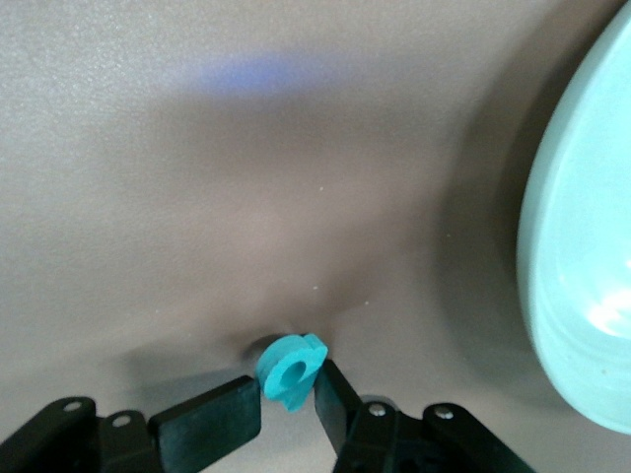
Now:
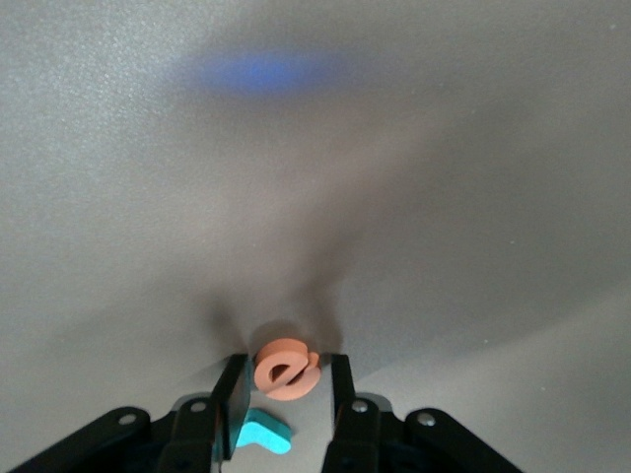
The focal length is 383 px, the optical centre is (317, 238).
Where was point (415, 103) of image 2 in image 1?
[133, 322]
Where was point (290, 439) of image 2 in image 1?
out of view
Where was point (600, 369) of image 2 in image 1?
out of view
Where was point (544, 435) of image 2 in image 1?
out of view
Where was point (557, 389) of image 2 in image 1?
out of view
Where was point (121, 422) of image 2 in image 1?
on the gripper
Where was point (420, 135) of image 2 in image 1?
[140, 347]
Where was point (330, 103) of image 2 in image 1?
[46, 313]
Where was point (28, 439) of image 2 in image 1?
out of view
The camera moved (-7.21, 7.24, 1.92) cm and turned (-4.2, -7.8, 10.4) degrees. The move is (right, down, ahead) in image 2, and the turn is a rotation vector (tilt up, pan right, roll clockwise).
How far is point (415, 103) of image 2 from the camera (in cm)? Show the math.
Same point in image 1: (133, 322)
Lens distortion: small
With the camera's turn undone = (133, 322) rotated by (4.2, 7.8, -10.4) degrees = (210, 315)
Parallax in y = 315 - 103 = 212 px
Pixels from centre = 315 - 238 = 77 px
Depth = (focal length · move down - pixels from centre · move ahead) / parallax = (383 · 7.24 - 77 · 1.92) / 212 = (2772.92 - 147.84) / 212 = 2625.08 / 212 = 12.4 cm
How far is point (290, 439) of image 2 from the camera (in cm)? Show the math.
Same point in image 1: out of view, so can't triangulate
Depth ≈ 17.0 cm
